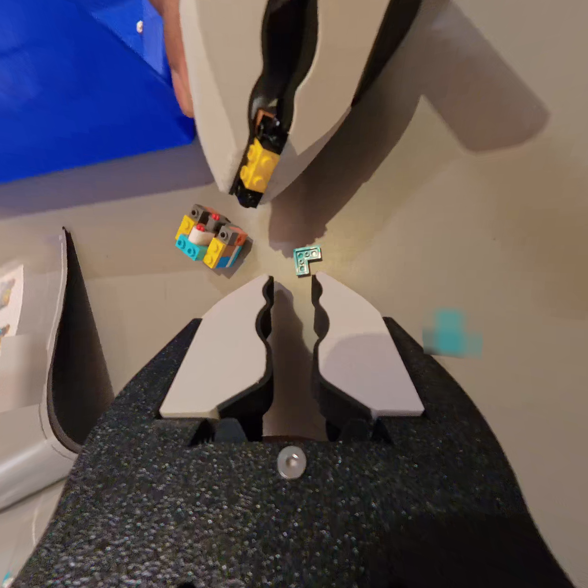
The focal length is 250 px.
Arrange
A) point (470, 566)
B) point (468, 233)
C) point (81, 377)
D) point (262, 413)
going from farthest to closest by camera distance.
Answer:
point (81, 377), point (468, 233), point (262, 413), point (470, 566)

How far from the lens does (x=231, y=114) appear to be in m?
0.09

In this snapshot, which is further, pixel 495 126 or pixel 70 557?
pixel 495 126

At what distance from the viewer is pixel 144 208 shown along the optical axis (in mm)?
180

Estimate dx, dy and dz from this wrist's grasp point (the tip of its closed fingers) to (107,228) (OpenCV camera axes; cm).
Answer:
(-13.9, -3.9, 4.1)

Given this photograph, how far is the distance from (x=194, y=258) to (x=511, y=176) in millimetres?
177

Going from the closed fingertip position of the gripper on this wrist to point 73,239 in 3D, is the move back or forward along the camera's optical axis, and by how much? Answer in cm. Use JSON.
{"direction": "forward", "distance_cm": 4.7}

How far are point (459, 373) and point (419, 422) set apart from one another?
0.287 ft

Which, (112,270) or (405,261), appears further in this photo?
(112,270)

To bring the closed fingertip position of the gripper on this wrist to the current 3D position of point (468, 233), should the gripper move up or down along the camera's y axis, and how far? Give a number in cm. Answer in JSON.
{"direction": "up", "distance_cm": 2.3}

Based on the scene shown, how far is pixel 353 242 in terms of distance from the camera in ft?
0.48

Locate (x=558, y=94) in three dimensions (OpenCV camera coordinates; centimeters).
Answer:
(13.9, -10.5, 13.0)

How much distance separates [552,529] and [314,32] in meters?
0.23

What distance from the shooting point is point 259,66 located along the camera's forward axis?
83 mm

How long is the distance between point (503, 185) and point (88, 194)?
27.8cm

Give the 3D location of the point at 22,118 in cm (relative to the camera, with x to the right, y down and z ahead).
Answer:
(-15.6, -10.0, 14.1)

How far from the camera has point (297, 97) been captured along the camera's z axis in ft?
0.30

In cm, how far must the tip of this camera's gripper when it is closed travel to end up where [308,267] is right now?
1.2

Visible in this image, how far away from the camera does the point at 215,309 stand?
9.9cm

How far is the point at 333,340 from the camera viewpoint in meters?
0.08

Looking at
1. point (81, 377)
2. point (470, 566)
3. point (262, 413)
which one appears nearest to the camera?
point (470, 566)

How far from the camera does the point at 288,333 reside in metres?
0.15

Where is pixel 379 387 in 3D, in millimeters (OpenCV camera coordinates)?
(24, 26, 69)

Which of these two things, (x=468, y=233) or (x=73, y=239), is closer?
(x=468, y=233)

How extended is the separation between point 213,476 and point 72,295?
0.21 m

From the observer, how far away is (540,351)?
121 millimetres

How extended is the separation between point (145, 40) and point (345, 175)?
0.12 meters
